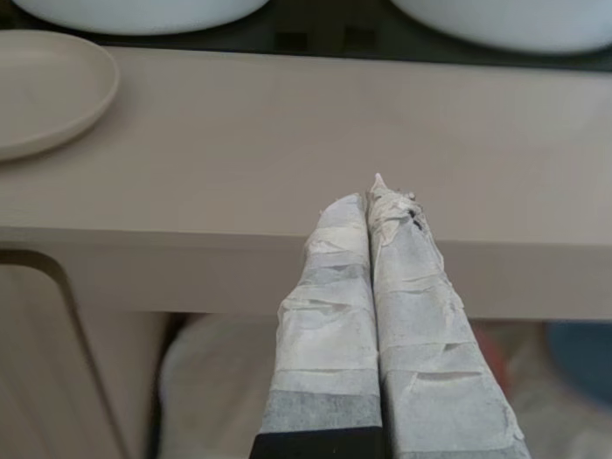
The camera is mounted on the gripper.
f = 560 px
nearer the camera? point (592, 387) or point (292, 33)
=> point (292, 33)
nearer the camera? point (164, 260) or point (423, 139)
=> point (164, 260)
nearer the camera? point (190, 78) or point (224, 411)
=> point (190, 78)
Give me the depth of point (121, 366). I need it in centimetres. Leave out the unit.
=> 57.9
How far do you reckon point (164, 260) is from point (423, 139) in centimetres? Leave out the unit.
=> 24.2
